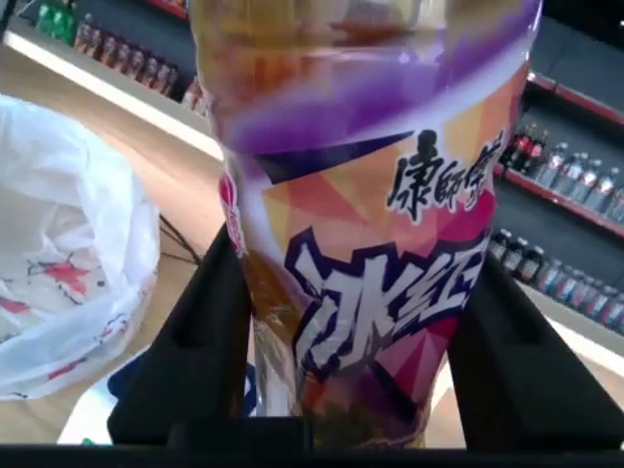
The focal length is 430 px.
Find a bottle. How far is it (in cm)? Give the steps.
Pixel: (601, 194)
Edge pixels: (592, 208), (616, 168)
Span in the image = √((616 − 592)² + (208 − 168)²) = 47 px
True span ≈ 16.6 cm
Depth = focal length × true span ÷ span in the image = 430 × 16.6 ÷ 47 = 151.9 cm
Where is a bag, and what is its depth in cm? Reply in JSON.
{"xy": [20, 311], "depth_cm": 36.5}
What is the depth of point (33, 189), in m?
0.452
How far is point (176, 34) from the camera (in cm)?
182.1
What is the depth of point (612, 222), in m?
1.627
